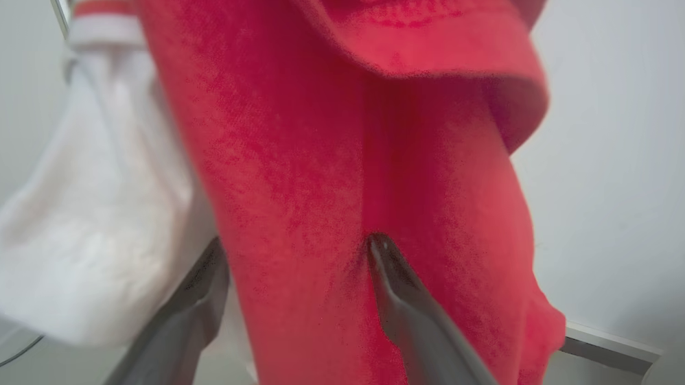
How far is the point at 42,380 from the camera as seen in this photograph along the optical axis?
0.499 meters

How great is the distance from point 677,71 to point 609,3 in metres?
0.105

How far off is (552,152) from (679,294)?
0.924 ft

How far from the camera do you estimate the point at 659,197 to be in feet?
1.455

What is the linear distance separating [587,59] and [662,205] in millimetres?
214

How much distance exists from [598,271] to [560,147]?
209 mm

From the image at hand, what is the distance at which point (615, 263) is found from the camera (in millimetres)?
503

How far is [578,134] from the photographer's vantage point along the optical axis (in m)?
0.446

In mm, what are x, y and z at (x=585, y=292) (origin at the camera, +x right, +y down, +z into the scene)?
(379, 158, 542)

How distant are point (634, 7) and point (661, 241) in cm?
30.2

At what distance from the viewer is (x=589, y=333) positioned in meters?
0.571

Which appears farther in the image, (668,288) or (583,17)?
(668,288)

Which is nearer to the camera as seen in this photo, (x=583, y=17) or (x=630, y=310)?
(x=583, y=17)

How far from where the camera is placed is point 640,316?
0.523 meters

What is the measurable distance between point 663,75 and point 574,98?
0.275ft

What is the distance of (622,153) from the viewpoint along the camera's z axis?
1.431ft

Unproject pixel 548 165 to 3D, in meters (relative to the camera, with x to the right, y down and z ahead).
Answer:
(0.278, -0.035, 0.477)

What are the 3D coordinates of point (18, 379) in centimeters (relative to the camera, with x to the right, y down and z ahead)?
(-56.4, 32.6, 49.7)

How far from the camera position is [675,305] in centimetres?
49.6

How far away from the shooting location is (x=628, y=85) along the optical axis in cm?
40.3
